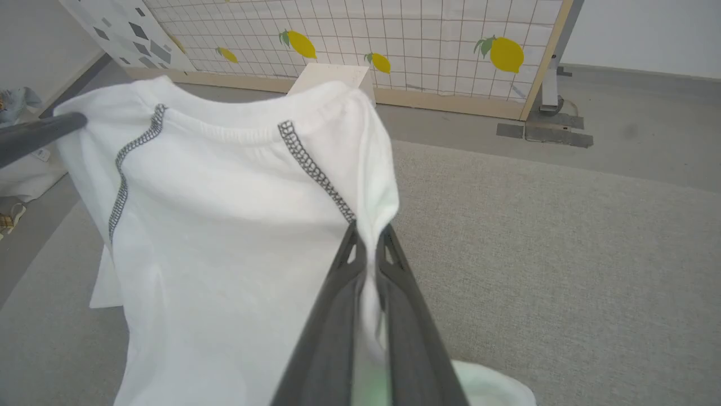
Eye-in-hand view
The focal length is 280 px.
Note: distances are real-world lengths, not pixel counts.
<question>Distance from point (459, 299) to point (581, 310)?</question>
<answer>4.2 inches</answer>
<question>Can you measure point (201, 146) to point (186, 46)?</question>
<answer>46.1 inches</answer>
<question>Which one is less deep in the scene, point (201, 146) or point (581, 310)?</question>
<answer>Point (201, 146)</answer>
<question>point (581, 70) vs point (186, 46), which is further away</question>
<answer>Point (186, 46)</answer>
